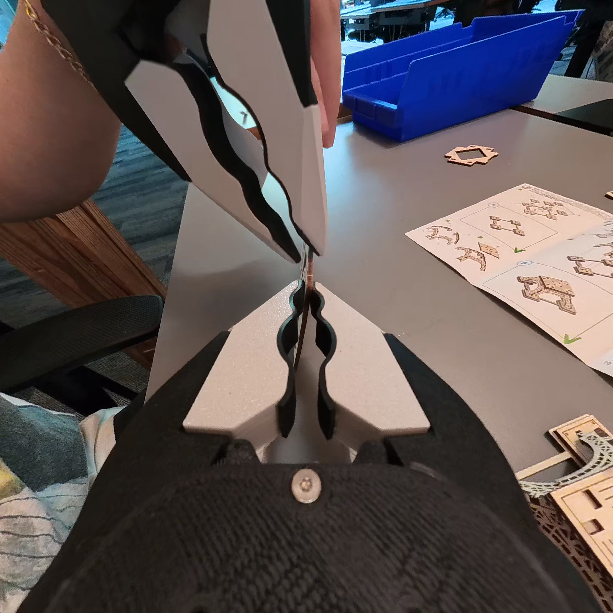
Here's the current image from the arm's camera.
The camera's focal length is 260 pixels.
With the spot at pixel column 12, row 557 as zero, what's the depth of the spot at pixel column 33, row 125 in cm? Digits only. 4.8
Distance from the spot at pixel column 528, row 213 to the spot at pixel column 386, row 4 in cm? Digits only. 398.2
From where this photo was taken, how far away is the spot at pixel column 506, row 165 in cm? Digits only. 32.9
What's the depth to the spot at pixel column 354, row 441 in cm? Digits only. 7.1
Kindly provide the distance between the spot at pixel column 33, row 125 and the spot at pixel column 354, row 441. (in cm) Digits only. 29.2
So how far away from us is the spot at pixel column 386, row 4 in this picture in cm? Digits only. 270.5
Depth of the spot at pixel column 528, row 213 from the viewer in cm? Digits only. 26.0
